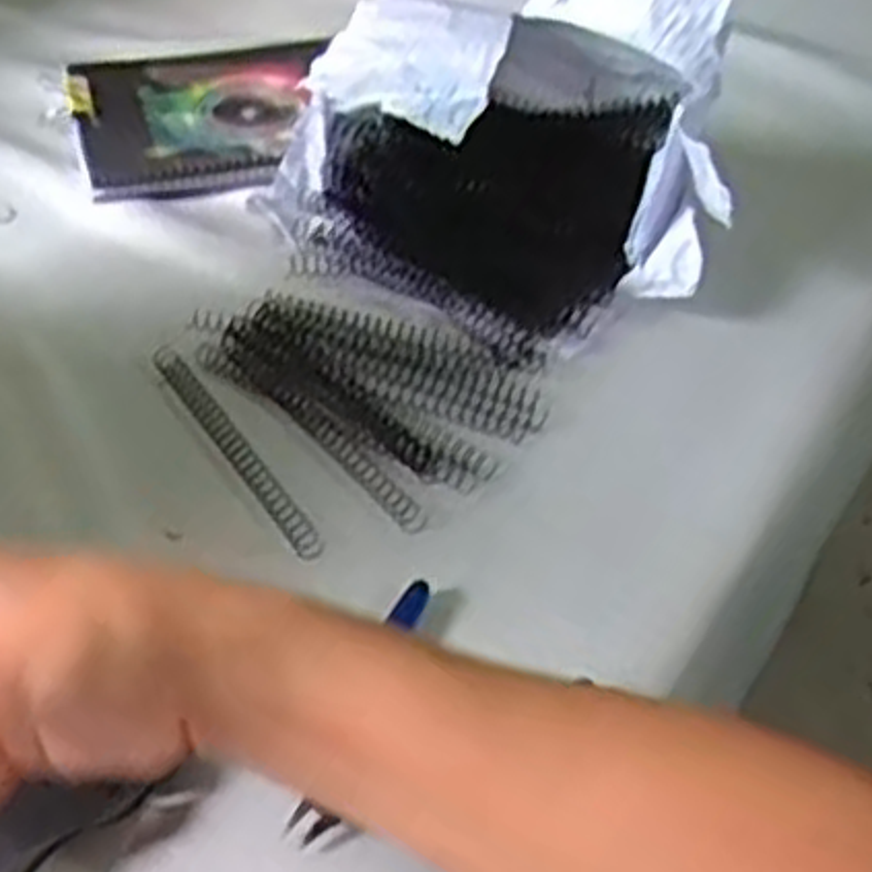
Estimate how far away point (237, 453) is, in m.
0.60
